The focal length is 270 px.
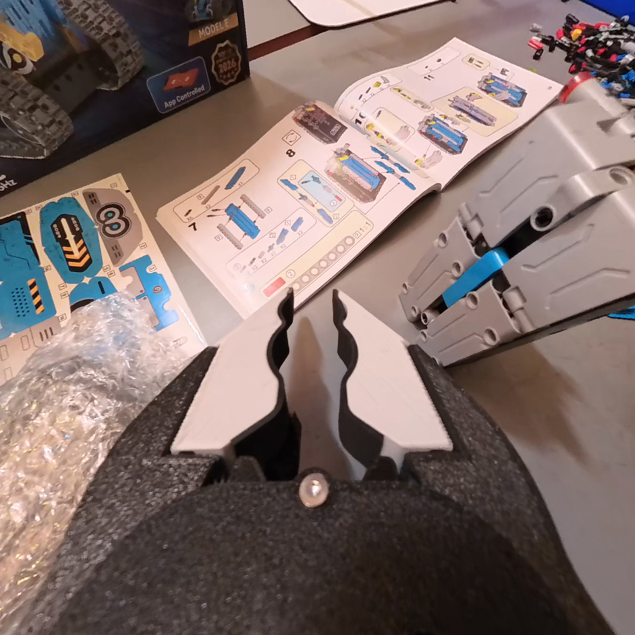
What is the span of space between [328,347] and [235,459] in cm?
10.7

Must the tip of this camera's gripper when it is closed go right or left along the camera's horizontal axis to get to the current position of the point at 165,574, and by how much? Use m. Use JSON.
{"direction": "left", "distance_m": 0.024}

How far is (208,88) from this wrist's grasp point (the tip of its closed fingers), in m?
0.24

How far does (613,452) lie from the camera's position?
5.78 inches

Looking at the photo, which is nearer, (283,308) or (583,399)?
(283,308)

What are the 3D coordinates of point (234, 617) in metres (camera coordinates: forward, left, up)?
(0.038, 0.012, -0.043)

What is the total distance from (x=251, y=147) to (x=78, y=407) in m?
0.21

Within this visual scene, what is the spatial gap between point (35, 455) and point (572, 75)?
0.51 m

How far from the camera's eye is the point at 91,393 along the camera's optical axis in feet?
0.37

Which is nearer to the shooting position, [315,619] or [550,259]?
[315,619]

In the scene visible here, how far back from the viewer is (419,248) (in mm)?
194

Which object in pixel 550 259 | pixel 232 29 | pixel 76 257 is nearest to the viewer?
pixel 550 259

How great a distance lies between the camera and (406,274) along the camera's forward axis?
18.6 cm

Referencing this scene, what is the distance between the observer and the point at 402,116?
0.735ft

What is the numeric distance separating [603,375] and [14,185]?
42.6 centimetres

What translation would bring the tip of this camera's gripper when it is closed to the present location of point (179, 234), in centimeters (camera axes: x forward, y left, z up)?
(3.9, 9.9, 4.5)

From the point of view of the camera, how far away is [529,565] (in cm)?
4.3

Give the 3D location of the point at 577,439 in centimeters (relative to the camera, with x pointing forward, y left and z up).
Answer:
(14.9, -14.5, -6.8)

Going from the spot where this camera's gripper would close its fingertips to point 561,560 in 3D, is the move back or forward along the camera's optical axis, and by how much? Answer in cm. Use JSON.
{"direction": "back", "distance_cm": 10.6}

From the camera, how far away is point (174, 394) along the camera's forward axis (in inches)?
2.97

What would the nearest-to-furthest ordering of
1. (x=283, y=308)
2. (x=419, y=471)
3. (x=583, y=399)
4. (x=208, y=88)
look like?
1. (x=419, y=471)
2. (x=283, y=308)
3. (x=583, y=399)
4. (x=208, y=88)

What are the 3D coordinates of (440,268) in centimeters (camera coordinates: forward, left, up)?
(12.9, -5.9, 2.4)

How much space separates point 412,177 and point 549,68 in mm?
253

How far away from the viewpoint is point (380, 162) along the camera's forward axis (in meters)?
0.20

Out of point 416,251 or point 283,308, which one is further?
point 416,251

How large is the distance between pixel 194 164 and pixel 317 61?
0.18 metres

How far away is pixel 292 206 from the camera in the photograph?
0.20m
